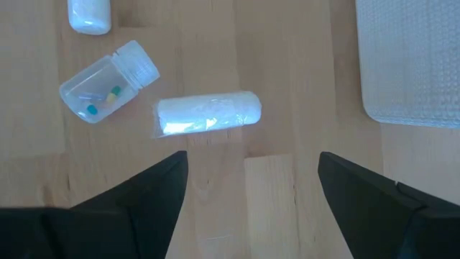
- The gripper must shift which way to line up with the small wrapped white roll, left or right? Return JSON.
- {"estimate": "left"}
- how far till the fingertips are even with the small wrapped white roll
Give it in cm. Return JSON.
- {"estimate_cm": 7.4}
